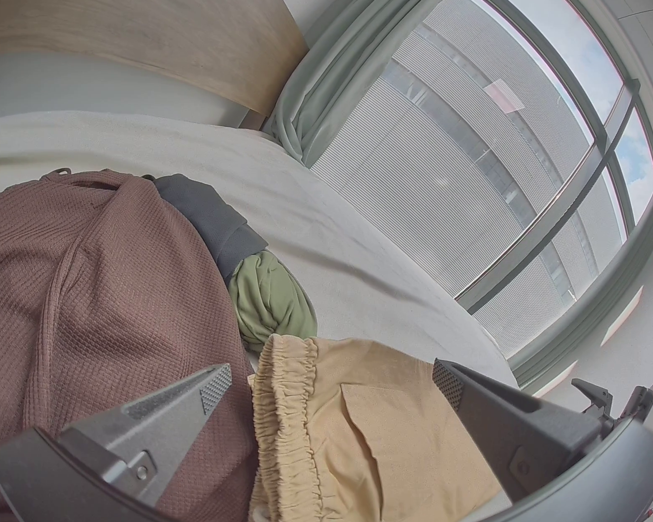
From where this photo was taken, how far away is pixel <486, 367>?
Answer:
25.2 in
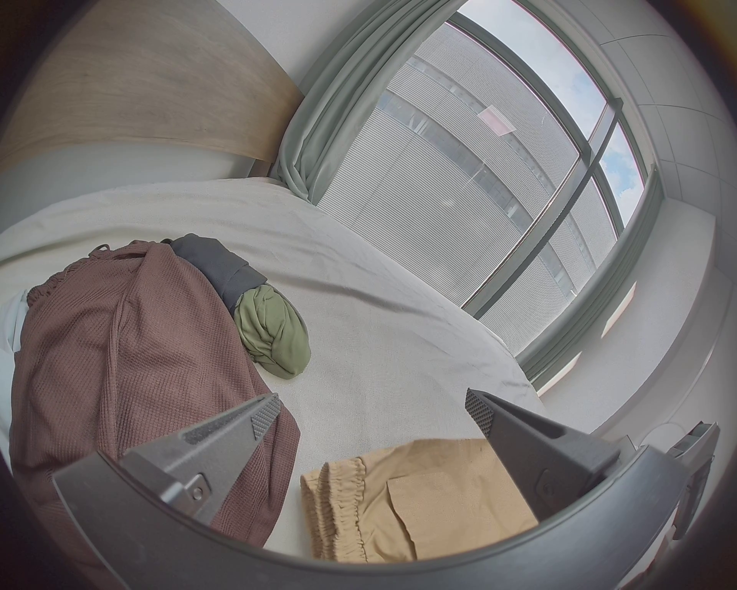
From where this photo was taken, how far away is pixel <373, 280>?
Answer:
25.6 in
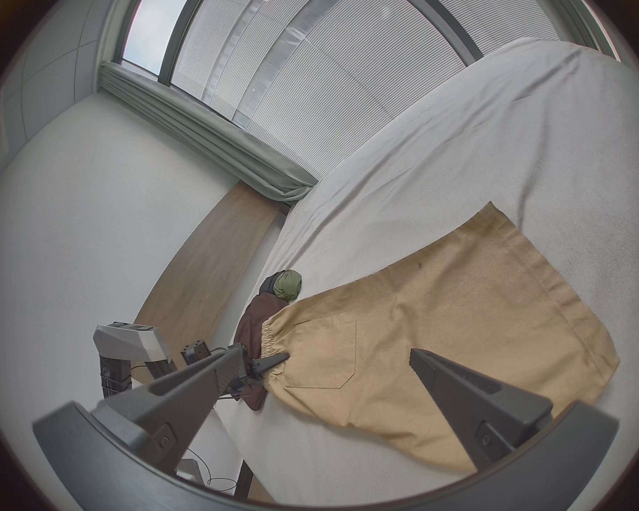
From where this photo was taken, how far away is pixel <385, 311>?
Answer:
10.1 in
